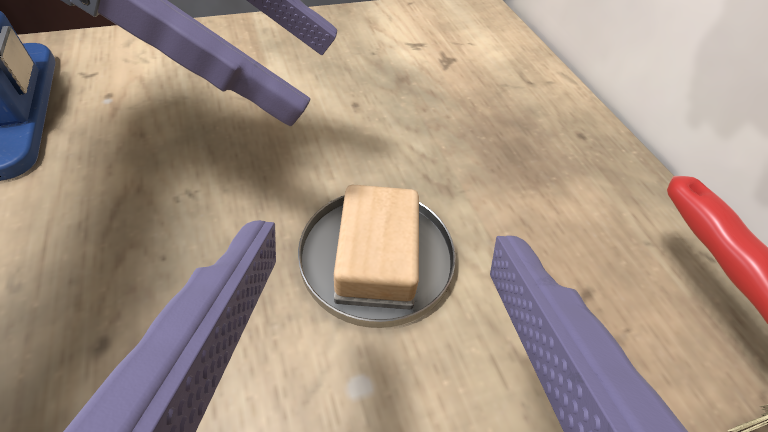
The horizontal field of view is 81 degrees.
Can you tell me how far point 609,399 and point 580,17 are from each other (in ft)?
1.500

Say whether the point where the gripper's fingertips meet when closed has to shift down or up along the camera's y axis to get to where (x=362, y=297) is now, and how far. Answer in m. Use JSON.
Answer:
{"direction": "down", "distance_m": 0.037}

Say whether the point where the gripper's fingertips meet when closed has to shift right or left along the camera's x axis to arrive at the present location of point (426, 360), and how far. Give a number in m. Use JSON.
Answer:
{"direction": "right", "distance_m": 0.025}

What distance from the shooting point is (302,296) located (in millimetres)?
288

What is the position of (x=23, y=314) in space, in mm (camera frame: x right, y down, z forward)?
(-216, 59, 269)

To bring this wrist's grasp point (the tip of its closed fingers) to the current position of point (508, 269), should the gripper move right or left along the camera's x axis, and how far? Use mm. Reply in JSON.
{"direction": "right", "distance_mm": 41}

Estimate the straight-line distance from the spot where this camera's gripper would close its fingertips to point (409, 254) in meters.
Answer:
0.102

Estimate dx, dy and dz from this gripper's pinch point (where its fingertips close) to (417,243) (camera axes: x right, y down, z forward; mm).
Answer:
(20, 5, 108)

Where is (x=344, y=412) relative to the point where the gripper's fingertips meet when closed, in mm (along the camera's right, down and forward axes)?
(-22, 96, 78)

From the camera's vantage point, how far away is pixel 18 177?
334 millimetres

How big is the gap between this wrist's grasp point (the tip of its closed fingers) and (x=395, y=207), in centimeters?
12.4

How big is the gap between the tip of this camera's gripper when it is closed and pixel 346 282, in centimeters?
9.7

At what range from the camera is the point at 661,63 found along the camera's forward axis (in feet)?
1.232

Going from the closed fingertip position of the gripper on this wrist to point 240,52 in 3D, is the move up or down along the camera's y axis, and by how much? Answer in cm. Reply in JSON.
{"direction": "up", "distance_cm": 9.2}

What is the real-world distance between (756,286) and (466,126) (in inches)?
9.39

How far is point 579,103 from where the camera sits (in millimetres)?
436

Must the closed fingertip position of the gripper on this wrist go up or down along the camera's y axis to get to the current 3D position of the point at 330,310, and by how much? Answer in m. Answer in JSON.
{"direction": "down", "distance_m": 0.046}

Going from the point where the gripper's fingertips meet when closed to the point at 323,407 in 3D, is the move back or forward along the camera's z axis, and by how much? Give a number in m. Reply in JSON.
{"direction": "forward", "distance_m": 0.079}

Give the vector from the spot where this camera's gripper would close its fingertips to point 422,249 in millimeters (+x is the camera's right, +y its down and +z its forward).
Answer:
(27, 11, 147)
